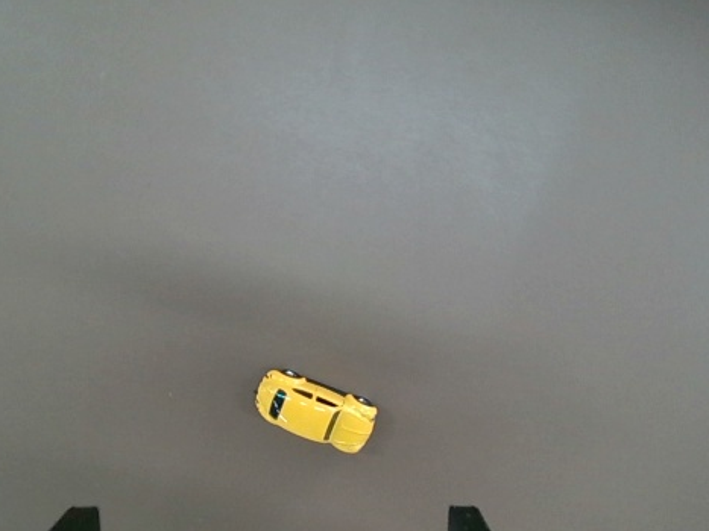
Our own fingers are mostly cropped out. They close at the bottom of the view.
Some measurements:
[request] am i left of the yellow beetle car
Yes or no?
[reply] yes
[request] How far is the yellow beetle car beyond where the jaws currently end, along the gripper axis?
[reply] approximately 32.7 cm
